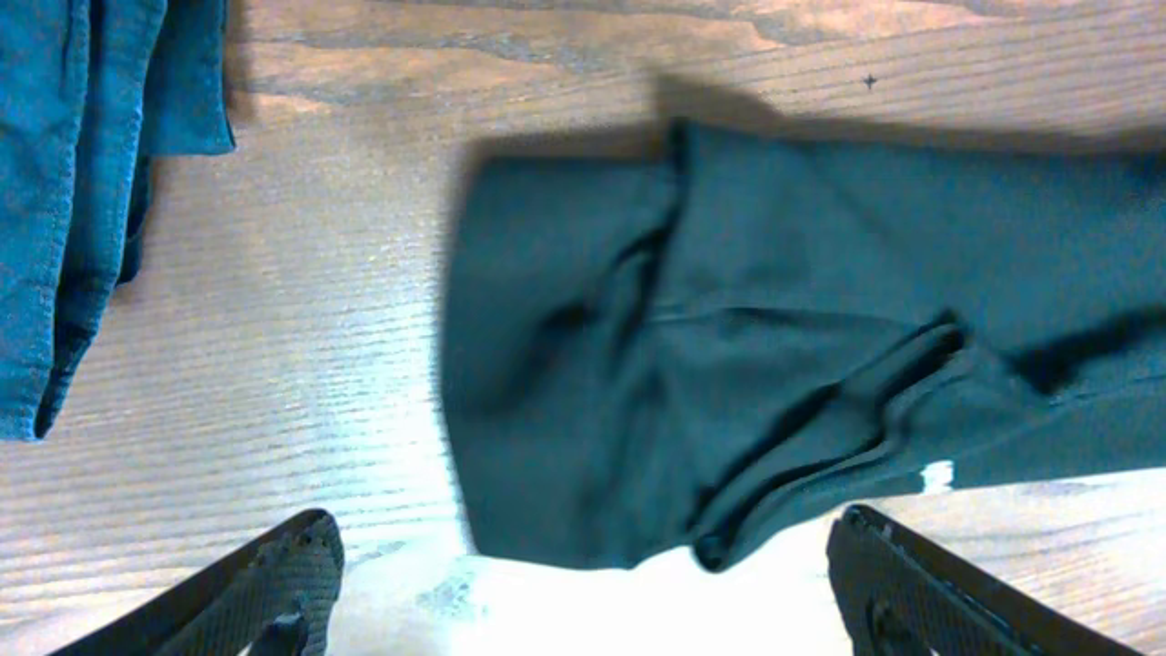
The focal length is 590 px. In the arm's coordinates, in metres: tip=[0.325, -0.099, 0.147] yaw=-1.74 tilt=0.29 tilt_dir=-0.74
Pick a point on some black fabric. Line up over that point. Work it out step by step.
Black fabric: at (767, 321)
Where the gripper would land: (523, 331)
Offset right in the picture ≈ 0.107 m
Offset up in the picture ≈ 0.003 m
Picture right, in the arm's axes = (cos(yaw), sin(yaw)) = (cos(-1.74), sin(-1.74)) = (-0.168, -0.986)
Picture up, in the arm's axes = (-sin(yaw), cos(yaw)) = (0.986, -0.168)
Move = offset right × picture right + offset up × picture up = 0.107 × (-0.168, -0.986) + 0.003 × (0.986, -0.168) = (-0.015, -0.106) m
Target = tip + move = (0.325, -0.099) + (-0.015, -0.106) = (0.310, -0.205) m
Distance to move = √((-0.015)² + (-0.106)²) = 0.107 m
Lined up before moving (within 0.02 m)? 0.107 ≥ 0.02, so no
